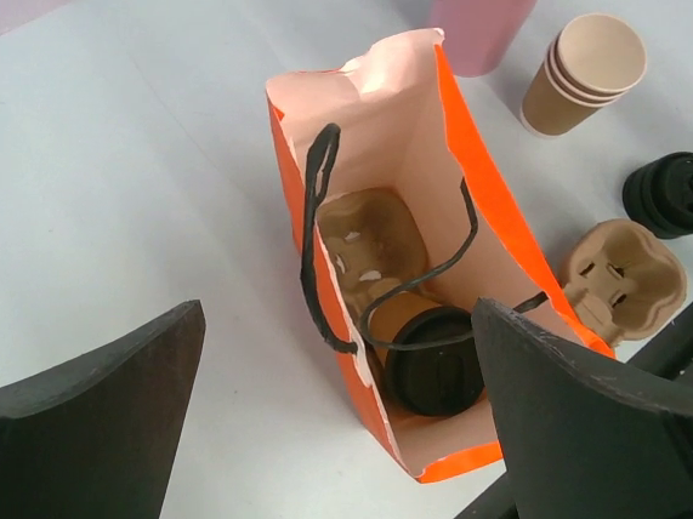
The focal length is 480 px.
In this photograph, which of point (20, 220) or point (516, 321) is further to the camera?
point (20, 220)

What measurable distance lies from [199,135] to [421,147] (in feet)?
0.89

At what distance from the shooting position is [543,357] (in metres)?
0.10

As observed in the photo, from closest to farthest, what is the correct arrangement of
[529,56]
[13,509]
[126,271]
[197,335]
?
[13,509] < [197,335] < [126,271] < [529,56]

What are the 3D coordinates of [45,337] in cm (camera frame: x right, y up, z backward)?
(-28.9, -7.5, -45.2)

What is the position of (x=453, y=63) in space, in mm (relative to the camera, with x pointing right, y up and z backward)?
(125, 230, -551)

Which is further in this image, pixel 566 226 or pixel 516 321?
pixel 566 226

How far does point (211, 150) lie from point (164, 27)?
0.17 metres

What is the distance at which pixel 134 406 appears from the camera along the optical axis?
0.10 metres

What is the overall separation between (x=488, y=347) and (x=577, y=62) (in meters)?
0.42

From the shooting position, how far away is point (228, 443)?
44.3 cm

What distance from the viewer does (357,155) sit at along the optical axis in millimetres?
387

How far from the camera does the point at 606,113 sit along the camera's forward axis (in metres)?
0.57

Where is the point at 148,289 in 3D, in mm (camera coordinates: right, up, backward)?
(-198, -30, -472)

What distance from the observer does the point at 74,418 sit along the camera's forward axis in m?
0.08

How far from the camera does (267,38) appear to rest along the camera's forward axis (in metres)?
0.56

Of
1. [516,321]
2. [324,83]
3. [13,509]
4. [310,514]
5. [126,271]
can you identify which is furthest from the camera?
[126,271]

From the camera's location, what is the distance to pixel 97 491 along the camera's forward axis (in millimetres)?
86

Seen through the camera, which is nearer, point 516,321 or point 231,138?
point 516,321

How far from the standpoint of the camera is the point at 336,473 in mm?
444

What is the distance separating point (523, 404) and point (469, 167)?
0.18m

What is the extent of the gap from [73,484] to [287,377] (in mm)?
392

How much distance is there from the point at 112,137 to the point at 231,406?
0.31 meters
